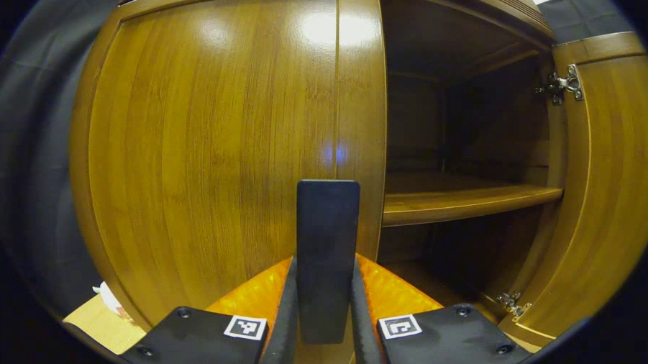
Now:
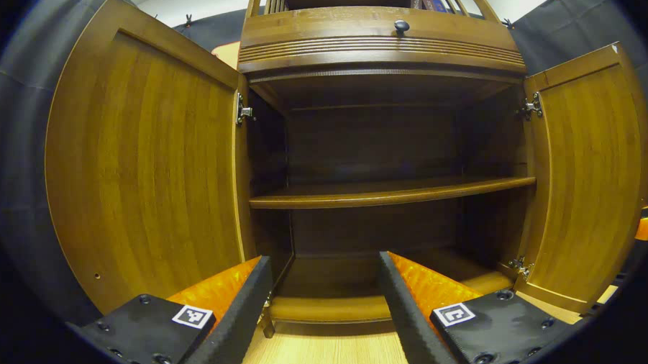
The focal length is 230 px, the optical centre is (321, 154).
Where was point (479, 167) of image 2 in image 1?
[468, 165]
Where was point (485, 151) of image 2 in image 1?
[480, 143]
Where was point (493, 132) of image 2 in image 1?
[496, 117]
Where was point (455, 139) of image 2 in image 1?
[438, 125]
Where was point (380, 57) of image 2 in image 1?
out of view
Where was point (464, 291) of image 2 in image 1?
on the gripper
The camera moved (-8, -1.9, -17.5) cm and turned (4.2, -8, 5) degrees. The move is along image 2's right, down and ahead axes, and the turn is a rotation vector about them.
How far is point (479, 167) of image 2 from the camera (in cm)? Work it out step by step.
In image 1: (468, 165)
Lens distortion: too large to triangulate
Estimated depth ≈ 53.1 cm
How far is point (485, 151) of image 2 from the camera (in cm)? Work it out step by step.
In image 1: (480, 143)
Lens distortion: too large to triangulate
Estimated depth ≈ 49.8 cm
